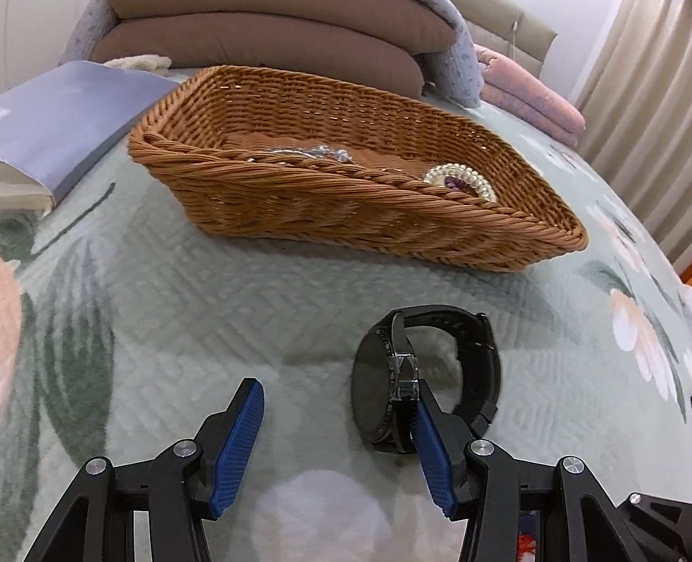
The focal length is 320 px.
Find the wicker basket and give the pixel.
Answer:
(343,206)

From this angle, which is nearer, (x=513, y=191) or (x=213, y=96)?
(x=213, y=96)

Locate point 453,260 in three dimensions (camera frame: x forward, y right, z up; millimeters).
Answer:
(206, 72, 14)

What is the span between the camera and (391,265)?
0.193 metres

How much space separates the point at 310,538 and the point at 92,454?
90 millimetres

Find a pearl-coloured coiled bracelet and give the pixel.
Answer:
(457,180)

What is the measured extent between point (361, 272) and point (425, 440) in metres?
0.110

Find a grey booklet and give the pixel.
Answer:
(52, 124)

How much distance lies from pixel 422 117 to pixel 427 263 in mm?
161

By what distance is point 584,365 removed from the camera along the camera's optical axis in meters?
0.190

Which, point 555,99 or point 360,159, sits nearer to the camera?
point 360,159

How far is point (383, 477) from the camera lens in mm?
111

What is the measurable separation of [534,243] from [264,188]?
15.4 centimetres

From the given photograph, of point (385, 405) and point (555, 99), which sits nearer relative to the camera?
point (385, 405)

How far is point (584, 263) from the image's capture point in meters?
0.302

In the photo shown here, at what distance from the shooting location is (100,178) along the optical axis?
0.179m

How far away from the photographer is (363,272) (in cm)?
18.3

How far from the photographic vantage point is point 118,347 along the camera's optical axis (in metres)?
0.112

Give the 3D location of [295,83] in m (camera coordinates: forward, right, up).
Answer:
(0.235, -0.042, 0.169)

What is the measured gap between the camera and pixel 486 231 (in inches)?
6.25
